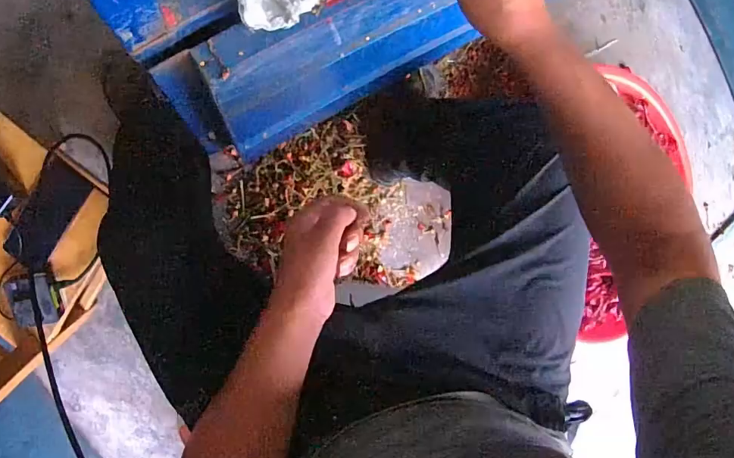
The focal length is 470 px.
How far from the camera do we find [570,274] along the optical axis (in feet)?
1.66

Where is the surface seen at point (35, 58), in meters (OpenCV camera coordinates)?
(-0.685, -0.345, 0.734)

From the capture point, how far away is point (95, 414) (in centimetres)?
86.2

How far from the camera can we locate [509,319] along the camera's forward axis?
486 millimetres

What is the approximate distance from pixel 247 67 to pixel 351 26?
113mm

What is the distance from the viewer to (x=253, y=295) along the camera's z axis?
19.93 inches

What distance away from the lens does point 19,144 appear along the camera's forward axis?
522 mm

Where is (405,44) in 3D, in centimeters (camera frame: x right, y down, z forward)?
(5.1, -23.2, 55.5)

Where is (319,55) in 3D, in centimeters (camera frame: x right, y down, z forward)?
(-4.6, -17.2, 43.8)

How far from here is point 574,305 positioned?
517 millimetres

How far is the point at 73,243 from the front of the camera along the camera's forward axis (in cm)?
55.4

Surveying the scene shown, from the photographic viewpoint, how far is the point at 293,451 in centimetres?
42.1

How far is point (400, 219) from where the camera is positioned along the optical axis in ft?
3.28

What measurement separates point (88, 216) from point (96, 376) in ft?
1.56
